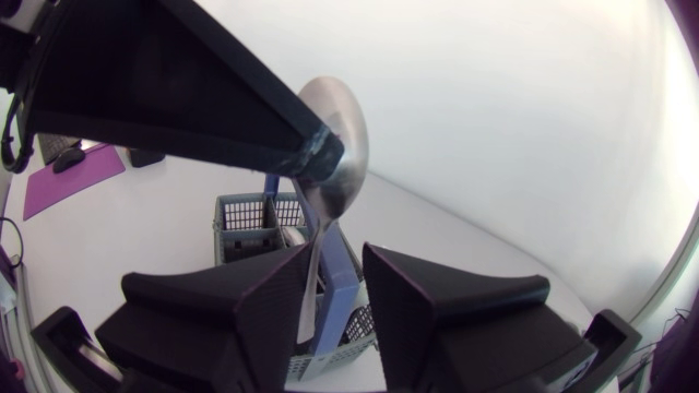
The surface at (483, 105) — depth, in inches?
20.5 in.

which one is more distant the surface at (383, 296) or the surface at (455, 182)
The surface at (455, 182).

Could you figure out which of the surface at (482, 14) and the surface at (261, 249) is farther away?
The surface at (482, 14).

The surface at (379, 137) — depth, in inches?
27.5 in.

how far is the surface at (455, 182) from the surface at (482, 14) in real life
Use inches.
18.1 in.

